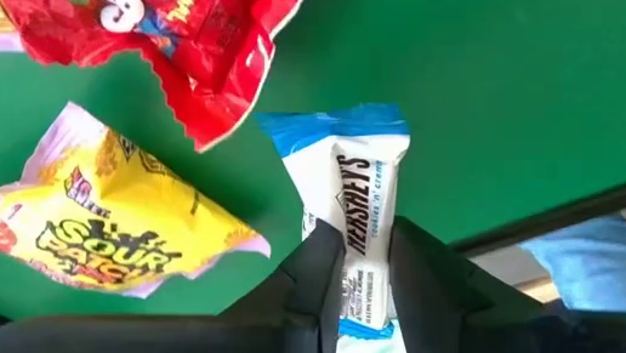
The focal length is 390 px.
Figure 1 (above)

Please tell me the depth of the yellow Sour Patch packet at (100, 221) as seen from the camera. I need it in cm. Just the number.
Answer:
11.7
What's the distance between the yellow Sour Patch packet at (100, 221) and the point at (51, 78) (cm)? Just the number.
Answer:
4.2
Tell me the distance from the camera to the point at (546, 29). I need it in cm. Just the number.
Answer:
10.0
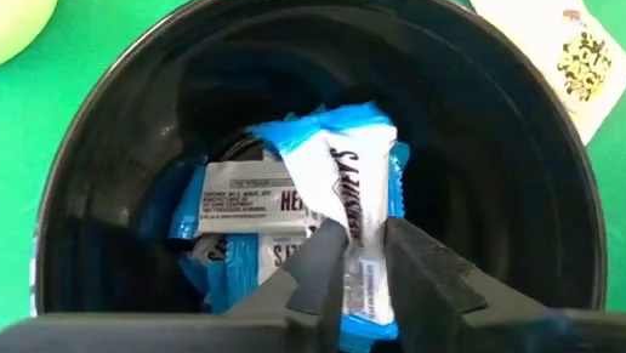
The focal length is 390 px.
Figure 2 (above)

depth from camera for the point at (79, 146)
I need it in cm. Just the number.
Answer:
9.1
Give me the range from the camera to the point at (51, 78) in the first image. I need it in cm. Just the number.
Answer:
11.2
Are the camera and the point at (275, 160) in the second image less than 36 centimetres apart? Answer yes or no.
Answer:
yes
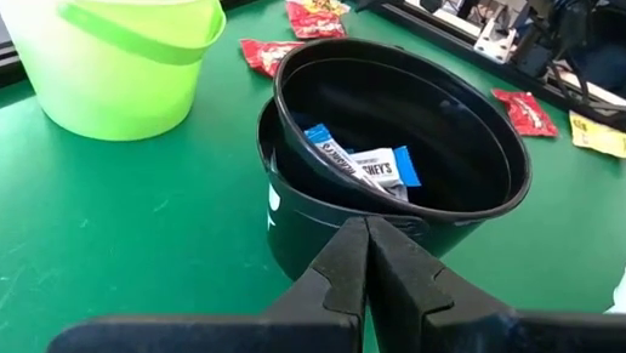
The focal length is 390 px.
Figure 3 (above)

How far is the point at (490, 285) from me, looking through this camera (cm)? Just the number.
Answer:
28.9
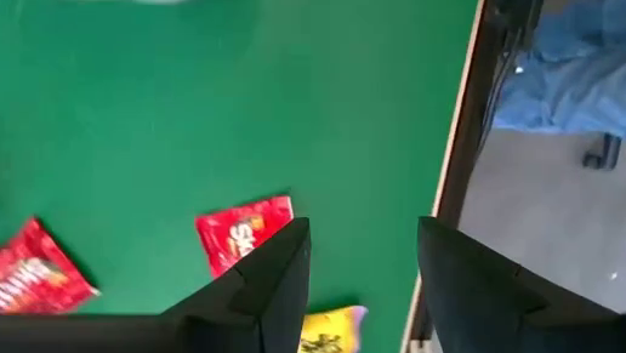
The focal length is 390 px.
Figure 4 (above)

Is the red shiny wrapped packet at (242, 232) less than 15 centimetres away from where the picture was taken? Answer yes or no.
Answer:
no
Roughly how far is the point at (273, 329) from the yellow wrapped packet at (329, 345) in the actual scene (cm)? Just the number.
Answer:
27.4
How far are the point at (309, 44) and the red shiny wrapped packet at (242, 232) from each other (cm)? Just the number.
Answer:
14.7
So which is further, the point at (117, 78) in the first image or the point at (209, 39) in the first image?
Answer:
point at (117, 78) in the first image
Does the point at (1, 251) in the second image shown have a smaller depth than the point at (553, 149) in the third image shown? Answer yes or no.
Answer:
yes
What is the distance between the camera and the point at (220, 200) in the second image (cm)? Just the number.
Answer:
16.2
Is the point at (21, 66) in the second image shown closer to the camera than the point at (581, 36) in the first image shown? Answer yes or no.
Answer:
no
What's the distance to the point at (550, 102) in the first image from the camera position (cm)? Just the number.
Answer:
11.5
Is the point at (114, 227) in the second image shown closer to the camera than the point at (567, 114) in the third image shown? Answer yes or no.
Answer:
yes
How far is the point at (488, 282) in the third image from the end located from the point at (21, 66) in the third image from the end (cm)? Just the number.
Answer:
22.7
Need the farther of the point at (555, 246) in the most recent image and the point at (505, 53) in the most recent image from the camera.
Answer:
point at (555, 246) in the most recent image
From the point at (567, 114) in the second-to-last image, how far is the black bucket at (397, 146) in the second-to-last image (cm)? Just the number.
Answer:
38.6
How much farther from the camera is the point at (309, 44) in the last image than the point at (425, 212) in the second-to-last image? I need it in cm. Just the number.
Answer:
12.3
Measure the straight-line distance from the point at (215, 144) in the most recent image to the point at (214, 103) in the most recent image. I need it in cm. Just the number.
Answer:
2.9
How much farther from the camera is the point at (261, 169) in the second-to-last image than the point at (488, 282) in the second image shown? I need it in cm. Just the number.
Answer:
24.7
